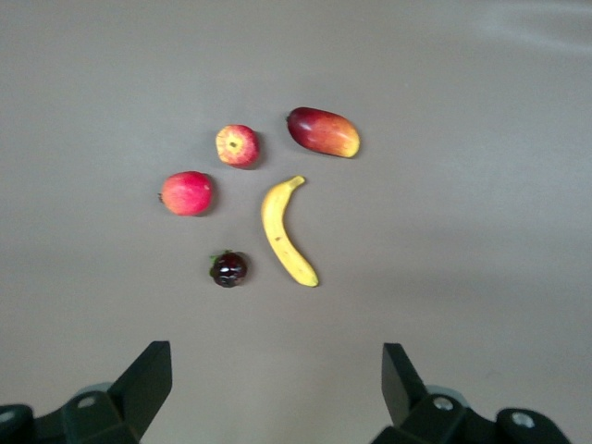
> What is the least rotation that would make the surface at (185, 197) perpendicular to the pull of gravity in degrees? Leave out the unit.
17
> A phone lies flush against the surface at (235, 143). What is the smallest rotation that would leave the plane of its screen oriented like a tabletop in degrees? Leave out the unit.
4
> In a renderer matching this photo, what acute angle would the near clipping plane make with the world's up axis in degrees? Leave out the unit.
83
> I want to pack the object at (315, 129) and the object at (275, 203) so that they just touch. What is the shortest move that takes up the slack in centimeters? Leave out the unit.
4.7
